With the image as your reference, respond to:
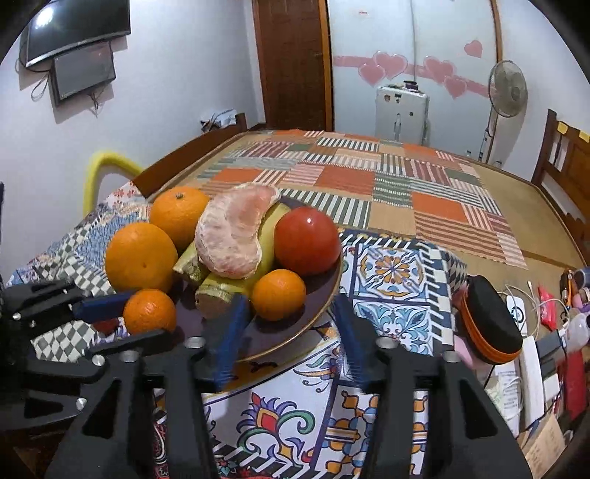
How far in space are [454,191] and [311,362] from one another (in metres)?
0.793

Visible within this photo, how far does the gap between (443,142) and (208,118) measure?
2.086 metres

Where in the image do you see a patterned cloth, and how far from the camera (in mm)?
(394,283), 174 mm

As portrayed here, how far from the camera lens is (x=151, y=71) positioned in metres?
1.013

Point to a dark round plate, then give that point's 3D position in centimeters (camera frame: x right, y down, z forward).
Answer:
[295,324], at (0.4, 4.8, 13.2)

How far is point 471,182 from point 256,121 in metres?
2.551

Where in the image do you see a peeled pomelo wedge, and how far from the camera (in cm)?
[233,235], 14.4 cm

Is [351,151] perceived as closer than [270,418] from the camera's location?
No

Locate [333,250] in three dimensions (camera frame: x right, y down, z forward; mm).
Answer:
(30, 4, 152)

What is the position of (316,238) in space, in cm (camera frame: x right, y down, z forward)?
(1.8, -0.4, 14.8)

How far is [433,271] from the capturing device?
0.177 metres

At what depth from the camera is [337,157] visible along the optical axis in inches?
33.34

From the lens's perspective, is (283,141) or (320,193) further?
(283,141)

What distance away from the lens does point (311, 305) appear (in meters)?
0.143

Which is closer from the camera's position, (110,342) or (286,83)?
(110,342)

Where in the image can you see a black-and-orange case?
(490,324)

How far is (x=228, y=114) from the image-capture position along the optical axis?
1.688 meters

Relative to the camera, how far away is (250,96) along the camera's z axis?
2.285 metres

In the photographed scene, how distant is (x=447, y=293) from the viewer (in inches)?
6.17

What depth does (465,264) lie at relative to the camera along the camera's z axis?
26.6 centimetres

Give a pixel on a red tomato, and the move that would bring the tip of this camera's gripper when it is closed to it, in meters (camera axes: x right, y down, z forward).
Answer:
(306, 245), offset (0.011, -0.036, 0.019)

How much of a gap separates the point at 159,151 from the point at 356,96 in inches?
63.66
